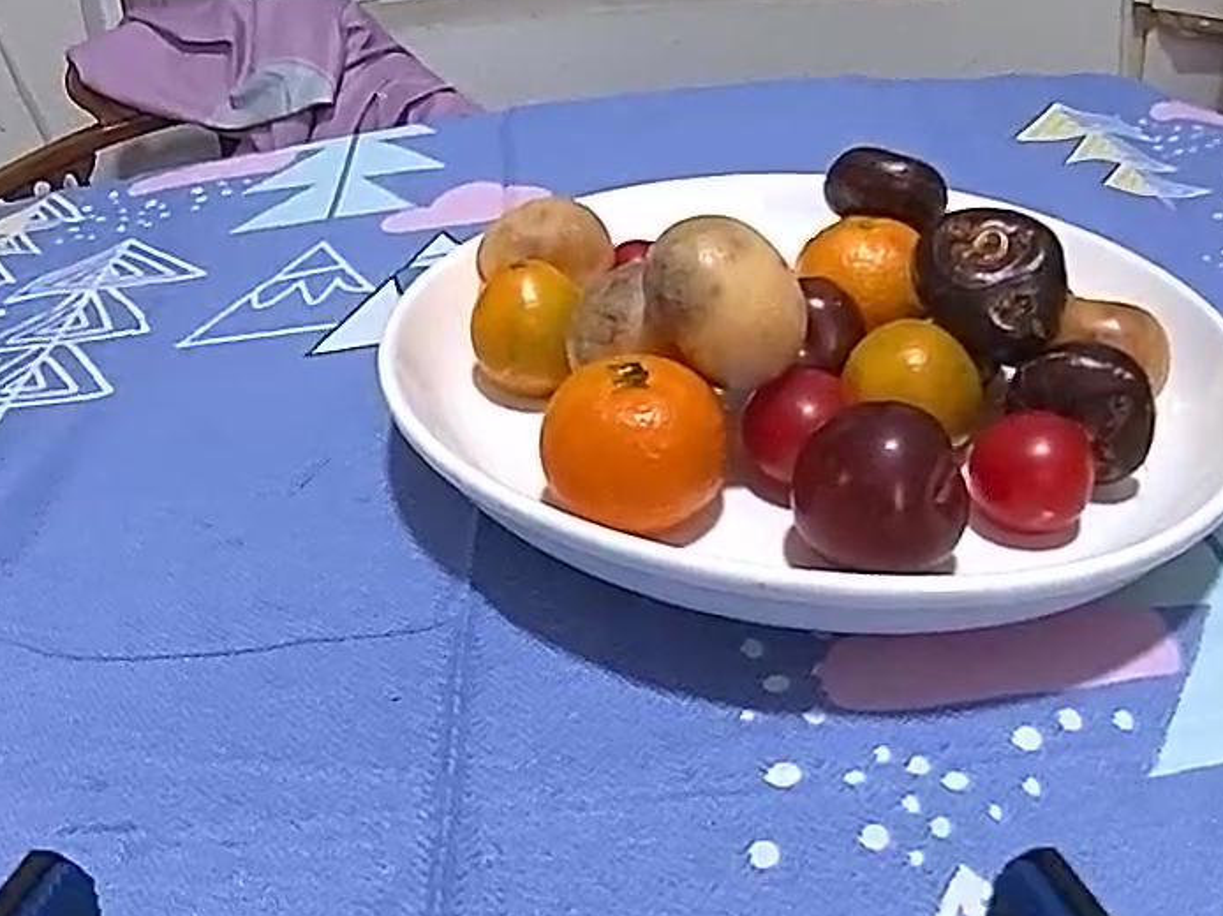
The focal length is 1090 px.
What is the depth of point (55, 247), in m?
0.519
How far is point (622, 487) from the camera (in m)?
0.247
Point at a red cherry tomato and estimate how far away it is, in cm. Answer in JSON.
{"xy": [1030, 472], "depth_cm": 24.2}
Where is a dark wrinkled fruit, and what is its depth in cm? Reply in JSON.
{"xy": [991, 284], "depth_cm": 26.2}
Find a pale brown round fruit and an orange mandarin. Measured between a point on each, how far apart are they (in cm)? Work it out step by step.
Pale brown round fruit: at (726, 302), depth: about 24.5 cm
Orange mandarin: at (633, 443), depth: about 24.5 cm
Offset across the image: about 4.0 cm
Depth offset = 24.5 - 24.5 = 0.0 cm
Distance = sqrt(offset across the image^2 + depth offset^2) = sqrt(4.0^2 + 0.0^2) = 4.0 cm
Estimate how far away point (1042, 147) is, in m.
0.521
